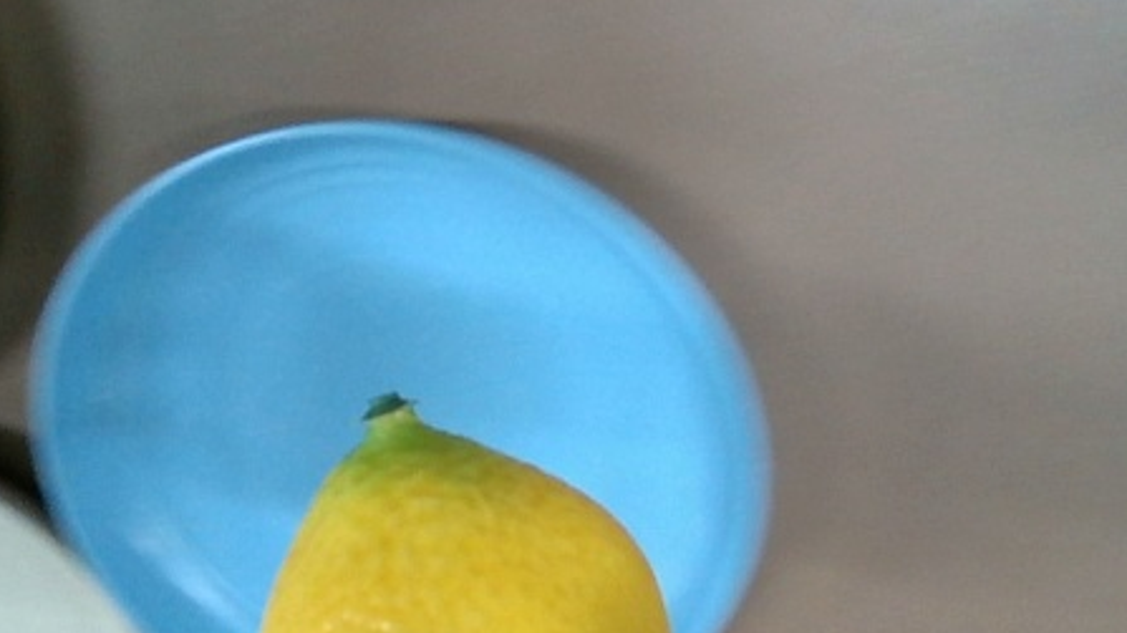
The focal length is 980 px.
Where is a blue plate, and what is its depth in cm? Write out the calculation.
Position in the image: (311, 268)
Opposite edges: (35, 427), (752, 376)
Size in pixels = sqrt((752 - 35)**2 + (427 - 376)**2) = 719 px
Real size ~ 19.7 cm
Depth = focal length * real size / size in pixels = 980 * 19.7 / 719 = 26.9 cm
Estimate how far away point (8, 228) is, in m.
0.277
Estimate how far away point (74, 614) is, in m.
0.319
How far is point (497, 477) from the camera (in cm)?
13.3
